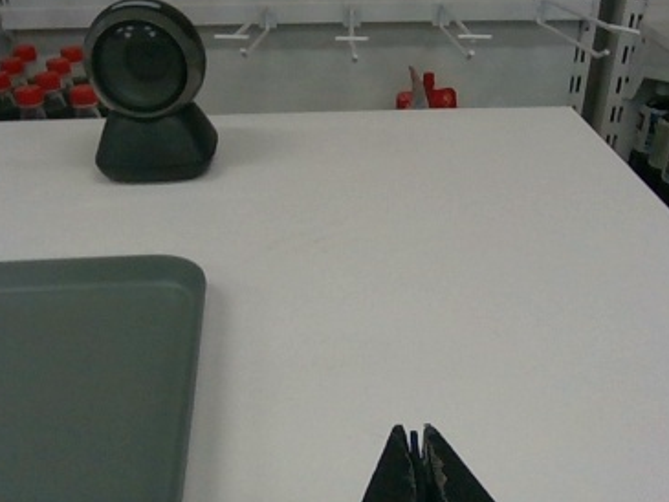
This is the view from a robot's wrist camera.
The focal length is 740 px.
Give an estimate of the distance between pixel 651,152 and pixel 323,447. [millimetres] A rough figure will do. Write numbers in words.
Nine hundred seventy-five millimetres

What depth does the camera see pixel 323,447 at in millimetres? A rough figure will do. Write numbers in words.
Three hundred thirty-eight millimetres

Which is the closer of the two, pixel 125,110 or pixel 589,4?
Pixel 125,110

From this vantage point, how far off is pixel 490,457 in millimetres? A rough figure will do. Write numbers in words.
Three hundred thirty-five millimetres

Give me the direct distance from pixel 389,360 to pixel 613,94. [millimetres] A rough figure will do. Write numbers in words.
Nine hundred seventy-two millimetres

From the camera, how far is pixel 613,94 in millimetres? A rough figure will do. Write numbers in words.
One thousand two hundred ten millimetres

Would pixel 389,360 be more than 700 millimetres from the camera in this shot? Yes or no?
No

